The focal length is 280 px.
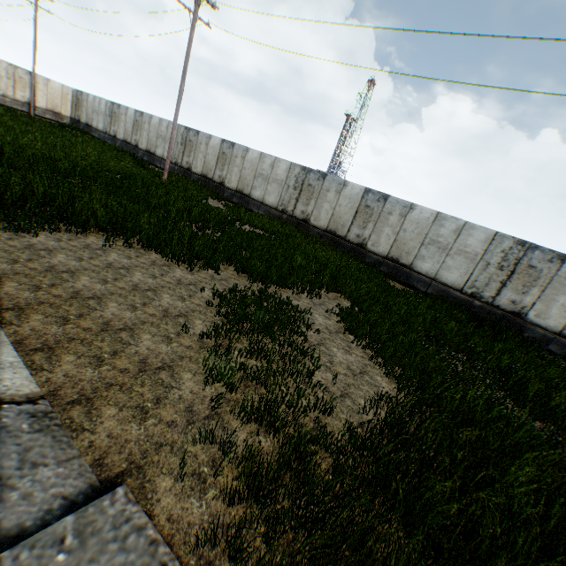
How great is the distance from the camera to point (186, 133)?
21375 millimetres

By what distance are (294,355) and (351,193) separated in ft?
39.7

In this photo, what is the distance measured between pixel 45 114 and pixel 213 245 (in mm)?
34213

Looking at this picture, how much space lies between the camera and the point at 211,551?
2.27m

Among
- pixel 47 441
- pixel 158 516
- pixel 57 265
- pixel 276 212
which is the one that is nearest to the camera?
pixel 158 516

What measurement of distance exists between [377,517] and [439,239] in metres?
12.9

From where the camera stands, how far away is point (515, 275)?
38.7 feet

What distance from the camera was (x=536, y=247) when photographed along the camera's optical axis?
11.3m

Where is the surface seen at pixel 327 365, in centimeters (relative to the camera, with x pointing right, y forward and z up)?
(84, 529, -155)

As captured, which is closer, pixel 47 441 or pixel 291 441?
pixel 47 441

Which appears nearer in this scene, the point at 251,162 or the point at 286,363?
the point at 286,363

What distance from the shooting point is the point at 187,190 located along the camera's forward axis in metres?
16.4

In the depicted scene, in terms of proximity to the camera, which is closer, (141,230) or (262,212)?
(141,230)

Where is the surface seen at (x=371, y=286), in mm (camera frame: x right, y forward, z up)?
(3207, 10211, -112)

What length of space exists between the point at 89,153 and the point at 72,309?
15.3 metres

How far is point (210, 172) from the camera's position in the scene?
20469 millimetres

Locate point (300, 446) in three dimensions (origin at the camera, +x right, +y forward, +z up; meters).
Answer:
(0.19, 3.18, -1.84)

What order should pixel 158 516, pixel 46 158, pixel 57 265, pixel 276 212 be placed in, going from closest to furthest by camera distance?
1. pixel 158 516
2. pixel 57 265
3. pixel 46 158
4. pixel 276 212

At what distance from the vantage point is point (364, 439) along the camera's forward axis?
3.62 metres

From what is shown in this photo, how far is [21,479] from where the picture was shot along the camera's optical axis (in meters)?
2.17

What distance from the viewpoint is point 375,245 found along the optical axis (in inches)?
580

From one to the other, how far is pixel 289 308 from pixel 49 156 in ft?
39.8

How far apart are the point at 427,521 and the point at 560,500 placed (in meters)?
2.12
